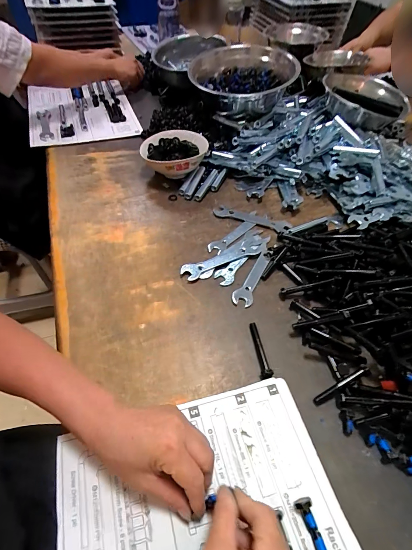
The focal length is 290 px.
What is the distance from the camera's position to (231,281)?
0.488m

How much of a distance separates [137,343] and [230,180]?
445 millimetres

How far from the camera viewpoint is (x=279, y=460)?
314mm

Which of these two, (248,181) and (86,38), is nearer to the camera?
(248,181)

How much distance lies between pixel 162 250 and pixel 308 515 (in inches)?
16.11

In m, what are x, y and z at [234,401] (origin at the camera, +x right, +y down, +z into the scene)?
(0.034, 0.156, 0.348)

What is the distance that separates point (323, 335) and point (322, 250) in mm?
159

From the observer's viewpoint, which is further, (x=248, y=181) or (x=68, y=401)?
(x=248, y=181)

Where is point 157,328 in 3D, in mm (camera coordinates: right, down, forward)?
(-73, 81, 419)

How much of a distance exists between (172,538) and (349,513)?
18.7 cm

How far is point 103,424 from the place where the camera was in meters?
0.269

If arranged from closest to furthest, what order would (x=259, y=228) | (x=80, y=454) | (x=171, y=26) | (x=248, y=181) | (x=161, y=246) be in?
1. (x=80, y=454)
2. (x=161, y=246)
3. (x=259, y=228)
4. (x=248, y=181)
5. (x=171, y=26)

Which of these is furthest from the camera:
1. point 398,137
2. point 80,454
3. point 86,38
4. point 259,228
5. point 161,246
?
point 86,38

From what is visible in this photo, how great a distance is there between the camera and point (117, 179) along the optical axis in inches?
25.13

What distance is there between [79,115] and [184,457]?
2.886 ft

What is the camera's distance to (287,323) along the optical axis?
1.469ft

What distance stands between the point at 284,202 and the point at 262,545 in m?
0.549

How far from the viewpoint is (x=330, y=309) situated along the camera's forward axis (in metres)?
0.454

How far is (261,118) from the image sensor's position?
72.1 centimetres

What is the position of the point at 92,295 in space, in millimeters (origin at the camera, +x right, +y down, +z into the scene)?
(-179, 33, 442)

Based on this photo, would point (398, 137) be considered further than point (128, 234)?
Yes

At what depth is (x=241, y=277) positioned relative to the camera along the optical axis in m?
0.493

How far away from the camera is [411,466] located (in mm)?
329
